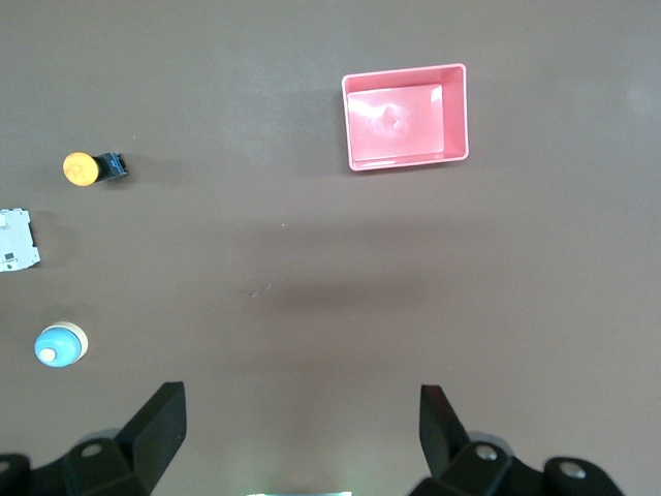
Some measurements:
Operator: Has the spot at x=147, y=318 got more than 1000 mm of space between it and the camera? Reply YES or NO.
Robot: NO
Operator: depth check: the pink box at x=405, y=116 beyond the yellow button at x=84, y=168? Reply YES or NO.
Robot: YES
Operator: How far away from the viewer does the spot at x=23, y=466 sit in mm?
Robot: Around 102 mm
Operator: From where this photo was taken, how far away is the spot at x=321, y=424 in mm?
Robot: Around 632 mm
Operator: Checking: how far is the spot at x=476, y=422 from my camera right now in mm?
Robot: Around 638 mm
